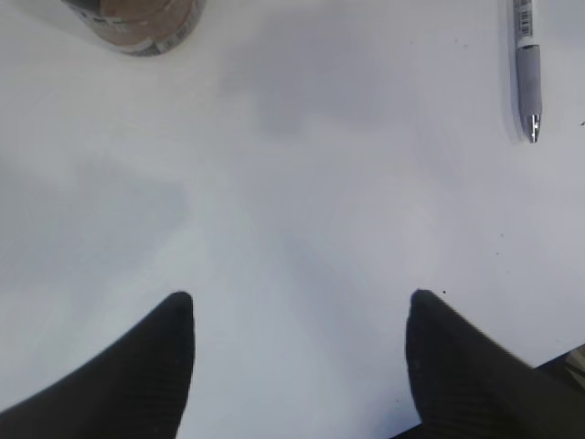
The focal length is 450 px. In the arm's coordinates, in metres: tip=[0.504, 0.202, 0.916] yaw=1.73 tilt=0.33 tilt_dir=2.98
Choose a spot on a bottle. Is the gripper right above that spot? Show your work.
Bottle: pixel (141, 27)
Spot straight below the gripper: (271, 244)
Gap right in the picture ≈ -0.060 m
Gap up in the picture ≈ 0.104 m
Picture right, in the arm's axes = (cos(yaw), sin(yaw)) = (cos(1.73), sin(1.73)) = (-0.159, 0.987)
Picture up, in the arm's axes = (-sin(yaw), cos(yaw)) = (-0.987, -0.159)
Move = gap right × picture right + gap up × picture up = -0.060 × (-0.159, 0.987) + 0.104 × (-0.987, -0.159) = (-0.093, -0.076) m
Target = tip + move = (0.504, 0.202) + (-0.093, -0.076) = (0.411, 0.126) m
Distance to move = √((-0.093)² + (-0.076)²) = 0.120 m
Lined up (within 0.02 m)? 0.120 ≥ 0.02, so no
